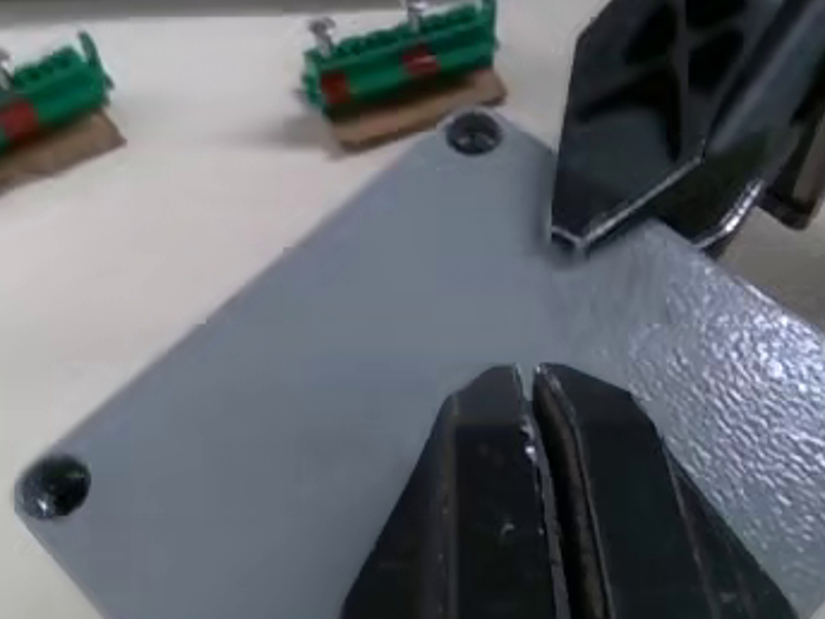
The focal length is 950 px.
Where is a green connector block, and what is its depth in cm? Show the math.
Pixel: (384, 61)
Endpoints: (303, 89), (495, 29)
Apparent size = √((495 − 303)² + (89 − 29)²) = 201 px
Actual size ≈ 4.7 cm
Distance = focal length × actual size ÷ apparent size = 950 × 4.7 ÷ 201 = 22.2 cm
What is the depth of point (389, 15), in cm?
24.7
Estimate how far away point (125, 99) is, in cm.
22.6
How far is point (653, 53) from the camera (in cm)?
12.3
